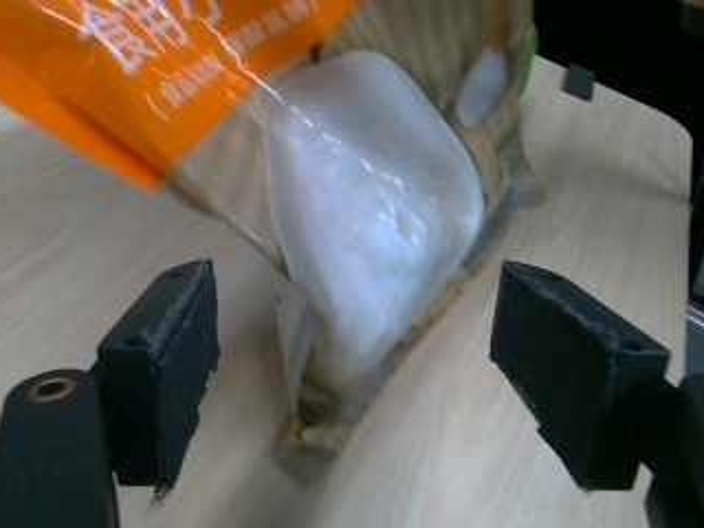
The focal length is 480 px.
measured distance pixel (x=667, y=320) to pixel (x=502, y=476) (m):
0.121
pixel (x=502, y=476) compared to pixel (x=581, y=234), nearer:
pixel (x=502, y=476)
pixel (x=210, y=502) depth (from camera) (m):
0.128
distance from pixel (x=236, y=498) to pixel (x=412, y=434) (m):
0.059
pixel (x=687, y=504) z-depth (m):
0.064
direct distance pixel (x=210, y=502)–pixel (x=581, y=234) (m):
0.209
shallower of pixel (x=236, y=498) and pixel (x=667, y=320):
pixel (x=236, y=498)
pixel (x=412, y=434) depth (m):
0.156
